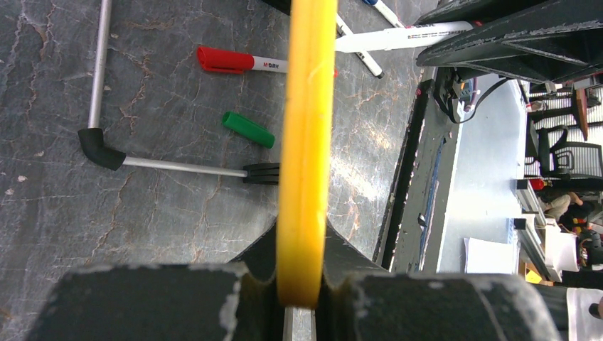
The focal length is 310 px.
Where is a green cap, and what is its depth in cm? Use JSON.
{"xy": [237, 122], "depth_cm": 22.0}
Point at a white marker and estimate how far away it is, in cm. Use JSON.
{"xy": [377, 74], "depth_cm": 36.0}
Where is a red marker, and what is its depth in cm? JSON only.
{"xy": [218, 60], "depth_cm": 21.1}
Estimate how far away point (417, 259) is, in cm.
40.4
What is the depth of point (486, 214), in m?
0.615
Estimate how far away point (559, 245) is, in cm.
88.7
